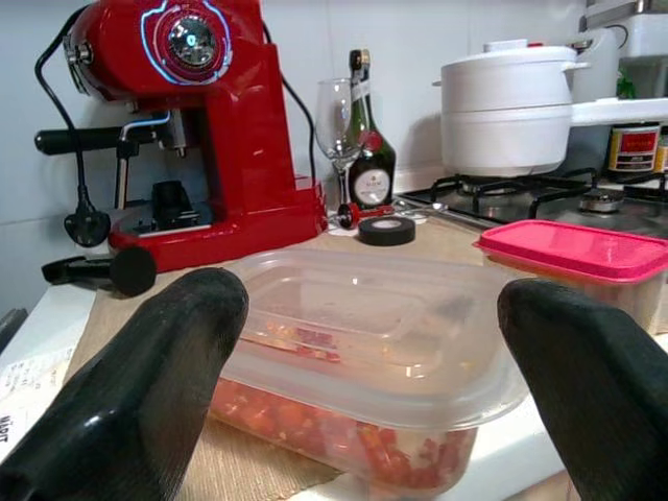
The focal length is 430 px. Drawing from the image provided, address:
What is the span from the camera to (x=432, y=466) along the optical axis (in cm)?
17.7

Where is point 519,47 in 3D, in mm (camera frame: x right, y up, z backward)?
(279, 315, -646)

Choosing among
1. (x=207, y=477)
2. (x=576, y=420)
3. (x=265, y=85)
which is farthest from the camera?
(x=265, y=85)

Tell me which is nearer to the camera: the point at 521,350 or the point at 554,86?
the point at 521,350

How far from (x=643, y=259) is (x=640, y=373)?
19.8 cm

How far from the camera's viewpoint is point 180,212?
593mm

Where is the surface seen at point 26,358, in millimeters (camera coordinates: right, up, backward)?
(-230, -79, -311)

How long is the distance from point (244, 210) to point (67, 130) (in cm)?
23.5

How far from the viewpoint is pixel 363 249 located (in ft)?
1.669

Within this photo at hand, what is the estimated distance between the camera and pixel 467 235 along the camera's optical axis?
52.6 cm

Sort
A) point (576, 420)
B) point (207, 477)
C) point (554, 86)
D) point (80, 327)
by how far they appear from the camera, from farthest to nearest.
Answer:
point (554, 86) → point (80, 327) → point (207, 477) → point (576, 420)

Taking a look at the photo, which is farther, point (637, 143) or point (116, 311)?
point (637, 143)

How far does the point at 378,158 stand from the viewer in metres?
0.667

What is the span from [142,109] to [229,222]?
0.163m

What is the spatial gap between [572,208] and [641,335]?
0.566 meters

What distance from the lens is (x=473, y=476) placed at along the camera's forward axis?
198 mm

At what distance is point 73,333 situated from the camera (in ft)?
1.136

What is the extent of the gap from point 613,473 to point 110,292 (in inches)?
17.83

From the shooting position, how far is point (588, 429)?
2.74 inches

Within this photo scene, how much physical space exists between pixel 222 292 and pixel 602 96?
0.854 m

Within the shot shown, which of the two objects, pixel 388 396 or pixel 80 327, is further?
pixel 80 327

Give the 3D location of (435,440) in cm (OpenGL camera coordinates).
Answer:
(4.1, -8.0, -17.8)

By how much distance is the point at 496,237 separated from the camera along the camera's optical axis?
273mm
